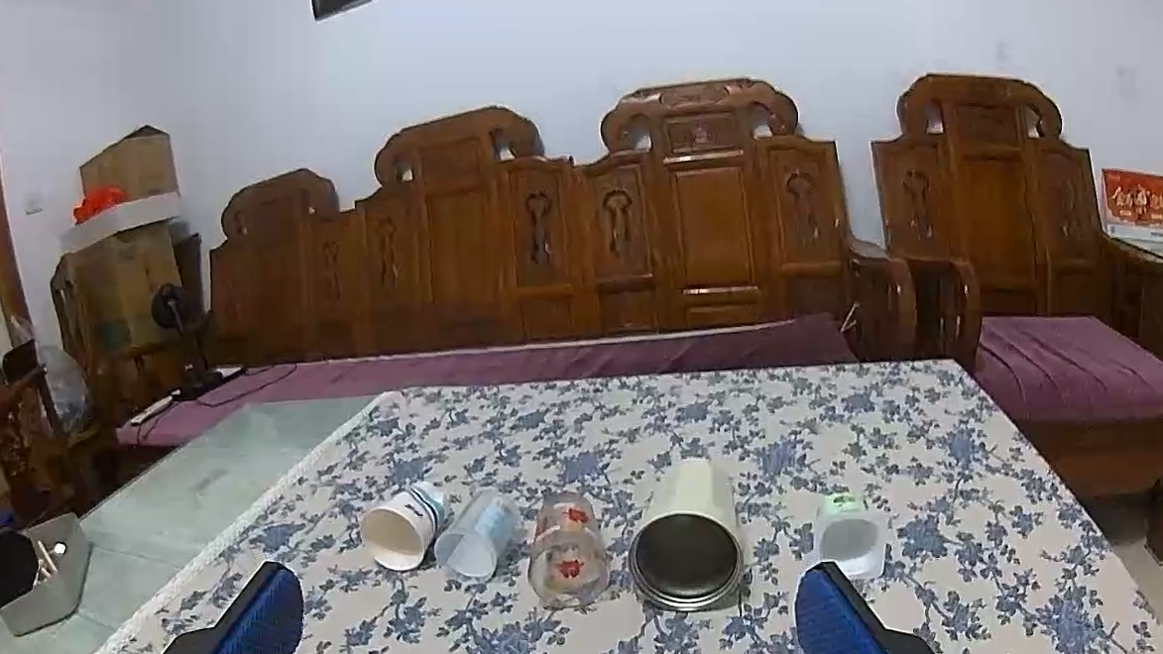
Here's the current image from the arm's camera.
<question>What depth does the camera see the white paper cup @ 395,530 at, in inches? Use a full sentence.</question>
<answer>The white paper cup @ 395,530 has a depth from the camera of 22.6in.</answer>
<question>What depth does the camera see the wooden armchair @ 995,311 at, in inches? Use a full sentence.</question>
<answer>The wooden armchair @ 995,311 has a depth from the camera of 50.4in.</answer>
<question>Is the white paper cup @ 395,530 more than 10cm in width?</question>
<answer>No</answer>
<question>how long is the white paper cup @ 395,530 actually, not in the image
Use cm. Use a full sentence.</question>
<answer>Measured end to end, the white paper cup @ 395,530 is approximately 9.4cm.</answer>
